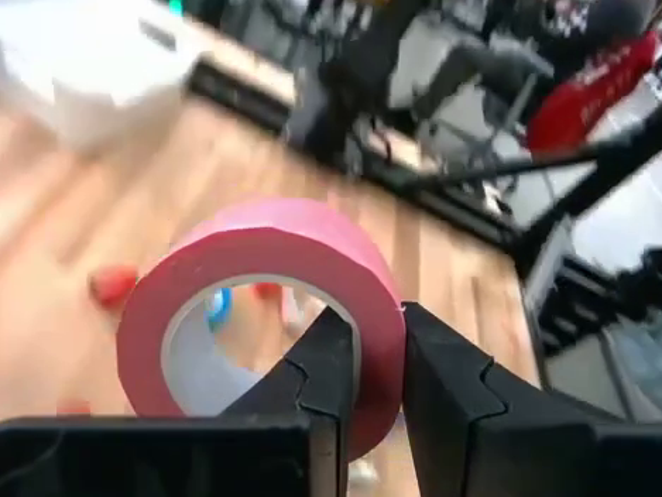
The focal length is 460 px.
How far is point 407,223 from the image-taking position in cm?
69.1

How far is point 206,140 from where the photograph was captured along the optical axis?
1.968 ft

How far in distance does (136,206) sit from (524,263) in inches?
23.35

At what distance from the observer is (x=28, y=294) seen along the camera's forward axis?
0.371 meters

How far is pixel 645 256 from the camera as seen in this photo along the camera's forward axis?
2.566ft

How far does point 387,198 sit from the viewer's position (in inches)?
28.08

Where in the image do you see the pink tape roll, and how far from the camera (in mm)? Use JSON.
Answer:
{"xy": [256, 298], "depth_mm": 476}

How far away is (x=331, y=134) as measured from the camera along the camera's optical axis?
25.95 inches

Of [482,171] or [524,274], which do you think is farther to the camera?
[524,274]

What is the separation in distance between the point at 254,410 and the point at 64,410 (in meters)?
0.341

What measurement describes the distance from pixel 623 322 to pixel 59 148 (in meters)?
0.889

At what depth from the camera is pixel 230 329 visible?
0.438 metres

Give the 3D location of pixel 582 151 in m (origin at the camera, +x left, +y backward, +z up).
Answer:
(-0.343, -0.621, 0.132)

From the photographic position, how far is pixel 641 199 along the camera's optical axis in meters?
3.948

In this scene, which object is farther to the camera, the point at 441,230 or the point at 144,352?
the point at 441,230

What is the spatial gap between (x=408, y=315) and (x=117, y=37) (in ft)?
1.984

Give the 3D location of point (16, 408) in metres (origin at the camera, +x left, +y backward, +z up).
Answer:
(0.222, -0.318, -0.113)

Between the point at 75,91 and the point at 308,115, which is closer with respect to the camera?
the point at 75,91
